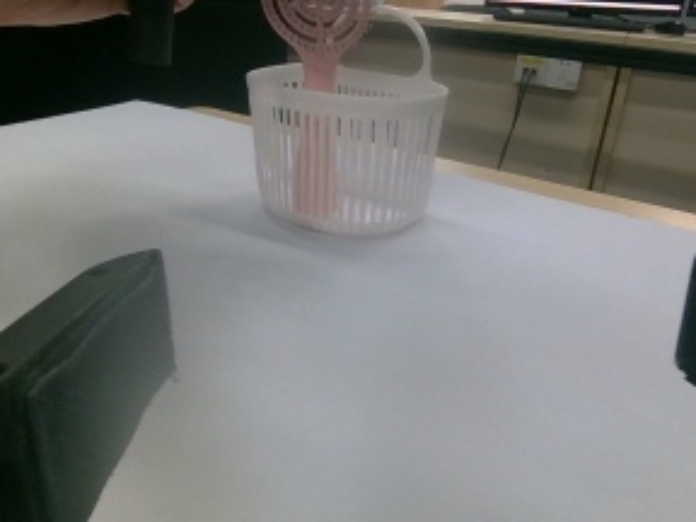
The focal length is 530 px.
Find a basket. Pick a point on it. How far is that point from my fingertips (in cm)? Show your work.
Where the fingertips would meet: pixel (417, 261), depth ≈ 11.2 cm
Basket: pixel (346, 141), depth ≈ 31.8 cm
Forward = object depth − fingertip depth = 31.8 − 11.2 = 20.6 cm
Right of the fingertips ≈ -2.7 cm
Down from the fingertips ≈ -6.1 cm
Total distance = √(forward² + right² + down²) = √(20.6² + (-2.7)² + (-6.1)²) = 21.7 cm
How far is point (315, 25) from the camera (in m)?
0.32
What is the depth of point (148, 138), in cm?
53.4
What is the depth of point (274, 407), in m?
0.21
